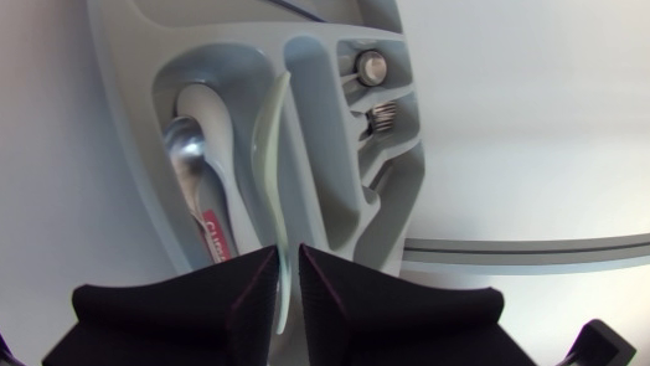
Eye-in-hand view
The spot at <505, 11> lies at roughly 43.2 centimeters from the camera.
Of the spot at <138, 113> and the spot at <380, 53>, the camera is farther from the spot at <380, 53>.
The spot at <453, 195> lies at roughly 70.7 centimeters from the camera.
The Euclidean distance from the spot at <505, 11> to the spot at <191, 117> measures 65.4 centimeters.
For the spot at <372, 58> versus the spot at <92, 264>, closer to the camera is the spot at <92, 264>.
The estimated depth of the spot at <191, 117> from the camera is 10.6 centimeters.
